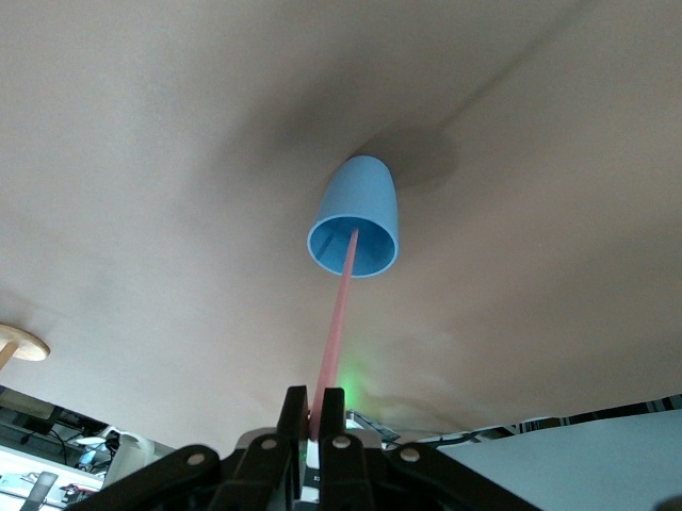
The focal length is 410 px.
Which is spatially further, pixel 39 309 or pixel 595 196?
pixel 39 309

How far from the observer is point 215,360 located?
77.6 cm

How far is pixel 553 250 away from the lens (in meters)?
0.460

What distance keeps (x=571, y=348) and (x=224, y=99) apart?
1.854 ft

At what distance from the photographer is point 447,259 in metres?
0.493

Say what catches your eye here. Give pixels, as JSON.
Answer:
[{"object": "chopstick", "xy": [339, 309]}]

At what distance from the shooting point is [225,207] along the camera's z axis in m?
0.478

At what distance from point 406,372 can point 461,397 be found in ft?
0.434

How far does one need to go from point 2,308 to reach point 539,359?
930mm

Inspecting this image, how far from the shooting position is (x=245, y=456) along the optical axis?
11.2 centimetres

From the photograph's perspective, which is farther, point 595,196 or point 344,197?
point 595,196

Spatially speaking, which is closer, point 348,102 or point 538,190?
point 348,102

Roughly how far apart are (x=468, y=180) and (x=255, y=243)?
265 millimetres

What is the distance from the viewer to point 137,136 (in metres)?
0.421

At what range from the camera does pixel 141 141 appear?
0.425 meters

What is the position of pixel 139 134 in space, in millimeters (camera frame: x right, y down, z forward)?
(-210, -126, 420)

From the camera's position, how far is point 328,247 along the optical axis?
1.228 ft

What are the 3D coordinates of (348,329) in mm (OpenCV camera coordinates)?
(8, 111, 635)
